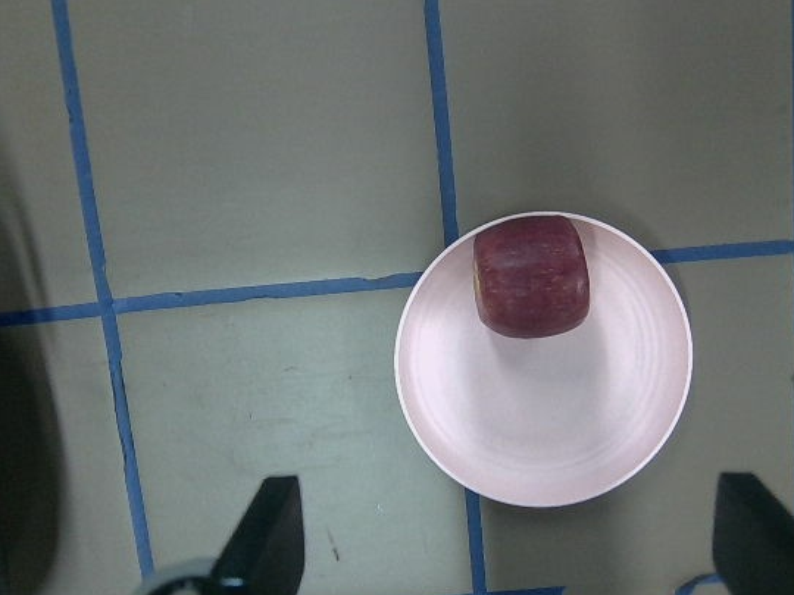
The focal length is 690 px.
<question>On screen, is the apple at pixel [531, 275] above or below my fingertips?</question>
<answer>In the picture, the apple at pixel [531, 275] is above the fingertips.</answer>
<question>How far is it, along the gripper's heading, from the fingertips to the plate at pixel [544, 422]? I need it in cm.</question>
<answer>Roughly 31.5 cm ahead of the tips.</answer>
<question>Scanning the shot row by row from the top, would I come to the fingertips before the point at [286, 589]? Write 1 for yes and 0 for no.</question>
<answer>1.</answer>
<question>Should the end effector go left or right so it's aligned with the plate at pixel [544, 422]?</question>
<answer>Hmm, right.</answer>
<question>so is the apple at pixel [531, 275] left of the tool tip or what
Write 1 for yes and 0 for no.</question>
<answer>0</answer>
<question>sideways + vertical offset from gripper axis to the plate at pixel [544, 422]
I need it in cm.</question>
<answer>Move the gripper 4.3 cm right and 9.6 cm down.</answer>
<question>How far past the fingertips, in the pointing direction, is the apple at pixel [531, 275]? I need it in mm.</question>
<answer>Around 243 mm forward.</answer>
